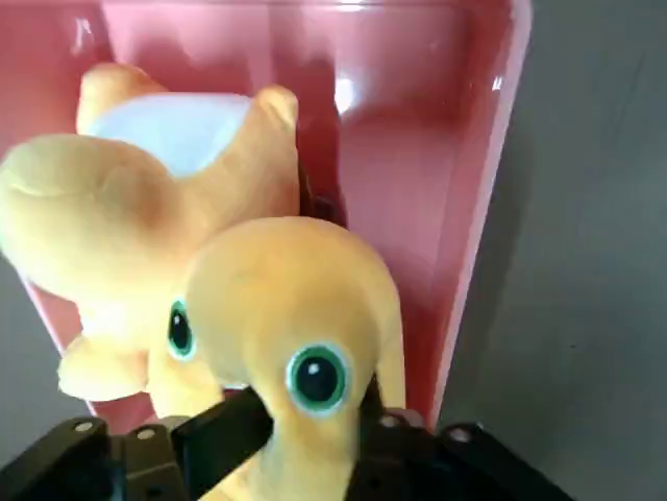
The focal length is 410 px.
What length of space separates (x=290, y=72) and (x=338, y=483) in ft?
0.684

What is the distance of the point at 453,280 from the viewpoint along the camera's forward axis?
189 mm

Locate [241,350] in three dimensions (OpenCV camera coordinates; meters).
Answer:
(-0.029, 0.029, 0.125)

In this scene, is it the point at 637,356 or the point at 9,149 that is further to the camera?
the point at 637,356

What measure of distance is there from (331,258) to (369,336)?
0.029m

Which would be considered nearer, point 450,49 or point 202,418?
point 202,418

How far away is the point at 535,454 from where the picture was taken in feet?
1.144

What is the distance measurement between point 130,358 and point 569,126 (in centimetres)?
25.1

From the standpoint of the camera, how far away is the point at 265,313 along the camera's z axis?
0.406 ft

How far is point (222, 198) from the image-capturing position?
0.541 feet

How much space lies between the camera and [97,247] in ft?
0.451

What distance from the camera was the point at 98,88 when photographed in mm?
201

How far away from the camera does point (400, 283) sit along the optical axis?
28.5 centimetres

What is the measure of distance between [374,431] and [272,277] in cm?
5.6

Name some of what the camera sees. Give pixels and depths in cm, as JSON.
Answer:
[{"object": "yellow doll", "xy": [282, 346], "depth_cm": 11.8}]

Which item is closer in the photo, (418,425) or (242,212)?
(418,425)

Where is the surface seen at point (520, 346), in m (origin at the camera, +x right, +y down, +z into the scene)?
(0.135, 0.065, 0.293)

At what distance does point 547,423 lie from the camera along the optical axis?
1.070ft
